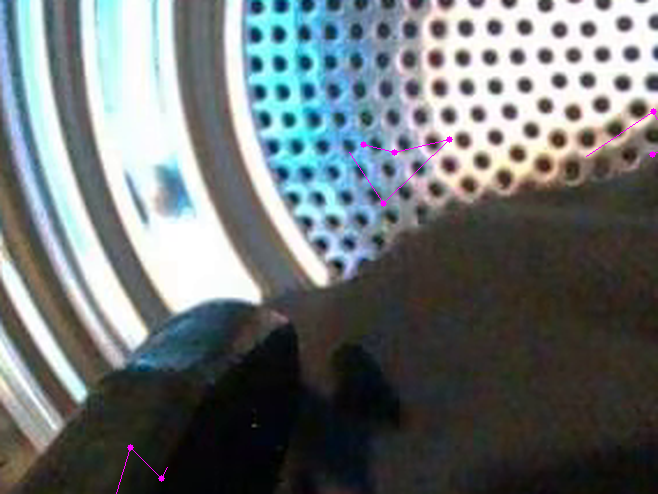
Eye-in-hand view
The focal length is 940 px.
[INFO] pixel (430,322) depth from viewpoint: 10 centimetres
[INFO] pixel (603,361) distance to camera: 9 centimetres
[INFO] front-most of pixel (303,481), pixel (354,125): pixel (303,481)
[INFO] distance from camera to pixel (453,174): 45 centimetres
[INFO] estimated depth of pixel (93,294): 46 centimetres
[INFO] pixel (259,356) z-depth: 8 centimetres
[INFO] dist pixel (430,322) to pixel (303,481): 2 centimetres
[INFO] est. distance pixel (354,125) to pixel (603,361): 38 centimetres
